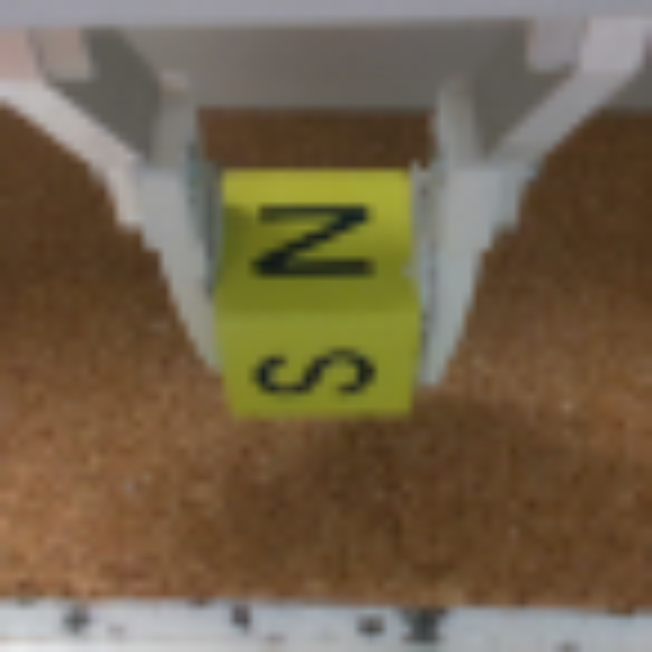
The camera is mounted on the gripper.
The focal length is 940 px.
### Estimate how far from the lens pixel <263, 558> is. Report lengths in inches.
about 7.1 in

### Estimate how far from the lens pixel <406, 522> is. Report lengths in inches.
about 7.3 in

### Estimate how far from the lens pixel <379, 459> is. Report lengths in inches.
about 8.0 in

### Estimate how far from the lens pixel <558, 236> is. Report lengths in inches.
about 12.0 in

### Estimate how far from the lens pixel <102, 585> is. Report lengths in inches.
about 6.9 in

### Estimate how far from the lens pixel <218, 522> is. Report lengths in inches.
about 7.4 in

